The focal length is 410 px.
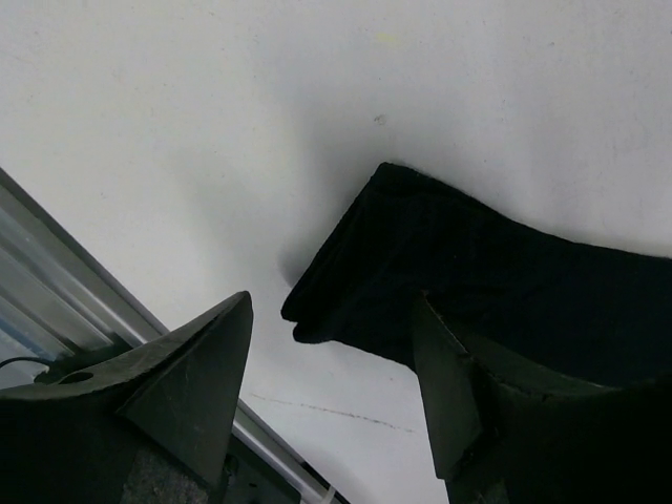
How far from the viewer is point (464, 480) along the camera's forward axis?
0.081 metres

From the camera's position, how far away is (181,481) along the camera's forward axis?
8.6cm

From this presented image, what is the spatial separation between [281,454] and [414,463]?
9.1 cm

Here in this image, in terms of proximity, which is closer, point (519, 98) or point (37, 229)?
point (519, 98)

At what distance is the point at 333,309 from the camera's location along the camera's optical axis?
153 mm

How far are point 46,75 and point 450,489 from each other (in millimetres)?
165

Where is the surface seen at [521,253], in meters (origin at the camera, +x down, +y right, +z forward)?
(0.001, 0.064, 0.149)

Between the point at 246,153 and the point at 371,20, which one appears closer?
the point at 371,20

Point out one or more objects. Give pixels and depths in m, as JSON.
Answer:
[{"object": "plain black sock", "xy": [504, 273], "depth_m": 0.153}]

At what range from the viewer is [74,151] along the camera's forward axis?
0.146 metres

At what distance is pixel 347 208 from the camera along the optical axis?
0.150 metres

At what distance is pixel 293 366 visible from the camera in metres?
0.217

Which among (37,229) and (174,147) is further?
(37,229)

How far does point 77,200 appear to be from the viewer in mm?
159

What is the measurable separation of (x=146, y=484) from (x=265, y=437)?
0.213m

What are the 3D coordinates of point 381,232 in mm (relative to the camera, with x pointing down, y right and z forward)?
(-6, 12, 137)

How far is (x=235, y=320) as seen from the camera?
0.125m

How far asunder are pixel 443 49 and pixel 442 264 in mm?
71
